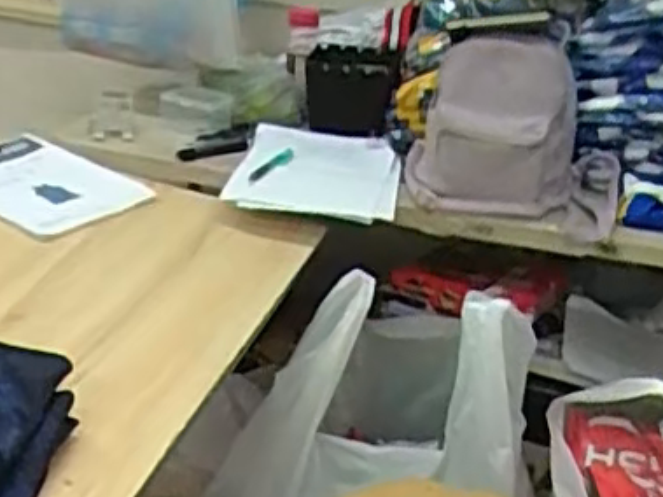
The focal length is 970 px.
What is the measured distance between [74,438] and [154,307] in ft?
0.880

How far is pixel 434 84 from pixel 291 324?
460mm

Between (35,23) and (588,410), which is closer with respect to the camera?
(588,410)

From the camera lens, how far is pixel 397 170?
140.7 centimetres

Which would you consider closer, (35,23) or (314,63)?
(314,63)

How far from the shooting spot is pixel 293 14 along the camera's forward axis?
1.571 meters

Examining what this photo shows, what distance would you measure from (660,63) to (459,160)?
31.3 cm

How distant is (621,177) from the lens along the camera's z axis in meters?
1.322

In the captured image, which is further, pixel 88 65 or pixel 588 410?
pixel 88 65

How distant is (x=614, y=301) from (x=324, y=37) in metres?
0.651

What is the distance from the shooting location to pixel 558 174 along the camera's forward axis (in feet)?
4.435

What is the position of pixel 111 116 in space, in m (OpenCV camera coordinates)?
(-0.368, -0.221, 1.614)

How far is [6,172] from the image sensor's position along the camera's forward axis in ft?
4.479

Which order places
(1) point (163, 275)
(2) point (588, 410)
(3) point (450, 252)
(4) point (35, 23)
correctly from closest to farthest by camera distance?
1. (1) point (163, 275)
2. (2) point (588, 410)
3. (3) point (450, 252)
4. (4) point (35, 23)

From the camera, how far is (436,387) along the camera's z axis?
1567 millimetres

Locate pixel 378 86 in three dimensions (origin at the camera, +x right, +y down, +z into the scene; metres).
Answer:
(0.079, -0.272, 1.639)

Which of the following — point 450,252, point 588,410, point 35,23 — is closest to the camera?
point 588,410

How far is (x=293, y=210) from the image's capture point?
4.598 feet

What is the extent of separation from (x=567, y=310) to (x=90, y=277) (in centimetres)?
79.7

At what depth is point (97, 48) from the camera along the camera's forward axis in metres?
1.579

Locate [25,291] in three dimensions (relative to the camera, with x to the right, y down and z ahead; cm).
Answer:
(-39.0, 5.5, 122.9)

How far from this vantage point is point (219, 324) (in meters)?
1.100

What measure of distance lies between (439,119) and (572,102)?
0.192 metres
